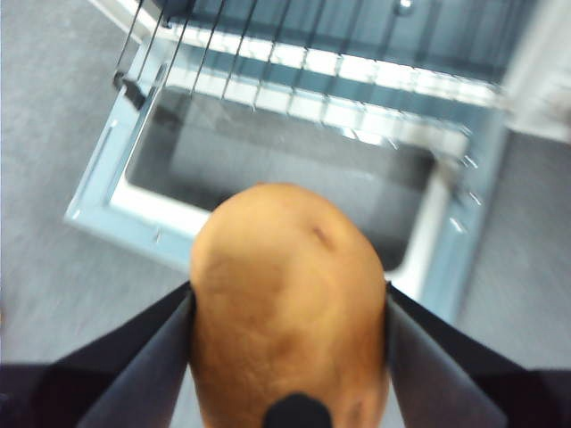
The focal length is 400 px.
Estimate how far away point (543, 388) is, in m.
0.061
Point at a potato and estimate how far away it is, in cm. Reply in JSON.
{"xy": [290, 308], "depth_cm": 9.9}
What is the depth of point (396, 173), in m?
0.310
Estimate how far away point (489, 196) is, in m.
0.291
